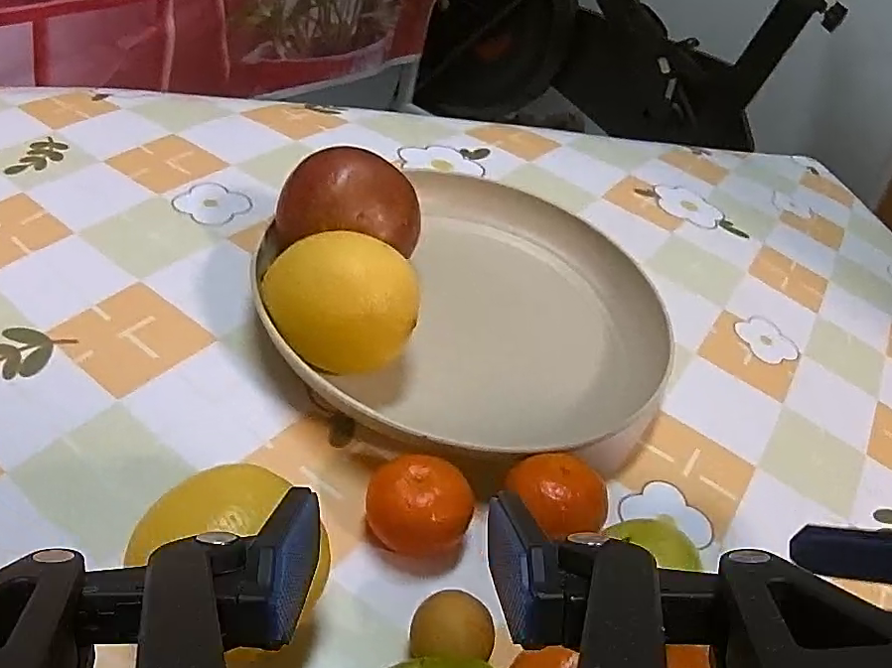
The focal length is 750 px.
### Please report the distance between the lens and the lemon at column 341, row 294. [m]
Approximately 0.279m

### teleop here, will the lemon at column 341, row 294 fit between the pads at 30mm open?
No

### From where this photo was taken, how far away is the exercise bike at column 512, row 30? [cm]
Approximately 134.3cm

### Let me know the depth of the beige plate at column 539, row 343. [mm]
Approximately 347mm

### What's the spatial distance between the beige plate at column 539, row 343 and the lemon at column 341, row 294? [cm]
Approximately 11.2cm

